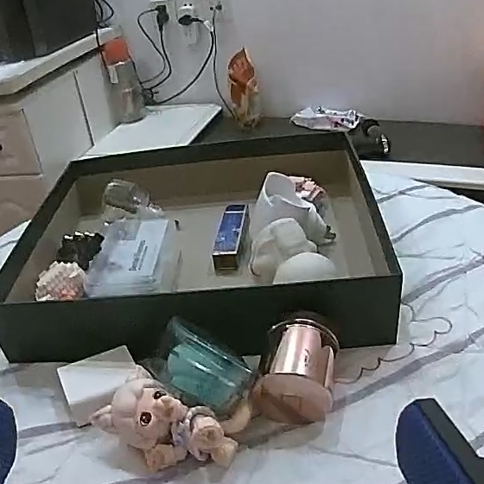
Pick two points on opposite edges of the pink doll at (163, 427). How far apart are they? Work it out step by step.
Physical size ≈ 6.1 cm
Endpoints: (117, 390), (205, 460)
Size in pixels = √((205 − 117)² + (460 − 390)²) = 112 px
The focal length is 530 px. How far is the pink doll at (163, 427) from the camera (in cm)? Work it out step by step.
Depth = focal length × physical size ÷ size in pixels = 530 × 6.1 ÷ 112 = 28.9 cm
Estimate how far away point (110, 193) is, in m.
0.47
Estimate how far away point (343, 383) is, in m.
0.30
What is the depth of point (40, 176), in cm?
127.7
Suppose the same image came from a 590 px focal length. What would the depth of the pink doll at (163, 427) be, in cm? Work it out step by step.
Depth = focal length × physical size ÷ size in pixels = 590 × 6.1 ÷ 112 = 32.1 cm
